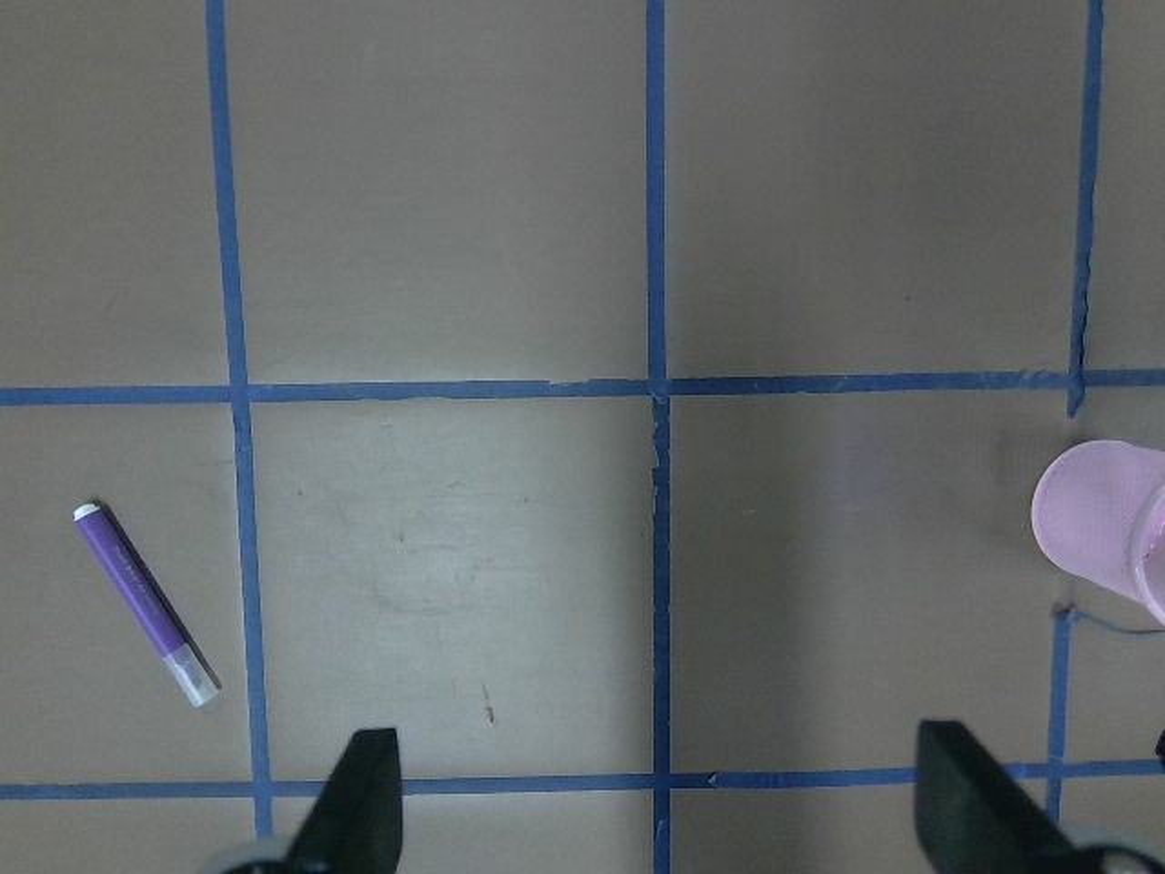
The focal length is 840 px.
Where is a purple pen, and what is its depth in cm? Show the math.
Location: (102, 536)
Opposite edges: (84, 505), (209, 700)
Span in the image = √((209 − 84)² + (700 − 505)²) = 232 px
True span ≈ 13.4 cm
Distance = focal length × true span / span in the image = 840 × 13.4 / 232 = 48.5 cm
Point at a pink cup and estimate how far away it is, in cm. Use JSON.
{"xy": [1098, 505], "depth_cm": 43.2}
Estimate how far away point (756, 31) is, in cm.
46.3
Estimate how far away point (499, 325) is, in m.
0.480
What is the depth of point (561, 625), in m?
0.500
